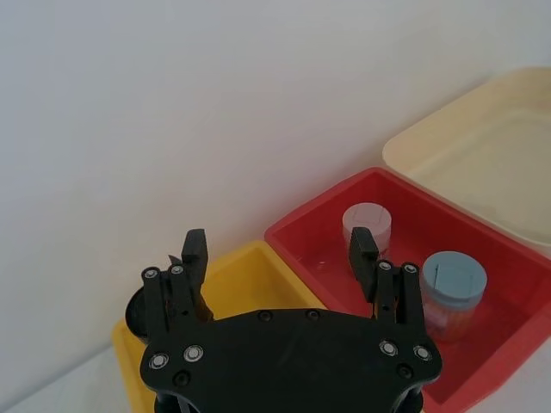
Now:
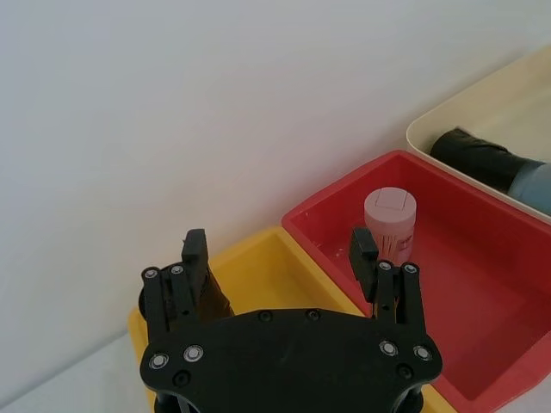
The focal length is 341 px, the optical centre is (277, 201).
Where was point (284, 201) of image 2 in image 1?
[267, 216]
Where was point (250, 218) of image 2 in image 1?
[233, 233]
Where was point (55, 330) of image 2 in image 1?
[36, 347]
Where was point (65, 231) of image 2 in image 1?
[50, 246]
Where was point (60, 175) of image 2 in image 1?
[48, 191]
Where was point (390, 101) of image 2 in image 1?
[367, 122]
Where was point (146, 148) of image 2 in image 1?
[134, 165]
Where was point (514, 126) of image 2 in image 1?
[481, 145]
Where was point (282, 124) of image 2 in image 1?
[265, 143]
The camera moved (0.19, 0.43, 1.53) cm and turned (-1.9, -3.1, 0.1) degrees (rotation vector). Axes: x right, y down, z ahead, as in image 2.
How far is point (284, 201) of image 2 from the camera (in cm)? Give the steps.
Match in image 1: (267, 216)
Lens distortion: small
With the camera's turn undone = (267, 216) rotated by (1.9, 3.1, -0.1) degrees = (285, 205)
Disparity in y = 205 − 201 = 4 px, too small to triangulate
Depth ≈ 41.6 cm
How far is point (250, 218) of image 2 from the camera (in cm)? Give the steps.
Match in image 1: (233, 233)
Lens distortion: small
With the camera's turn undone = (233, 233) rotated by (1.9, 3.1, -0.1) degrees = (252, 222)
Disparity in y = 222 − 218 = 4 px, too small to triangulate
Depth ≈ 40.2 cm
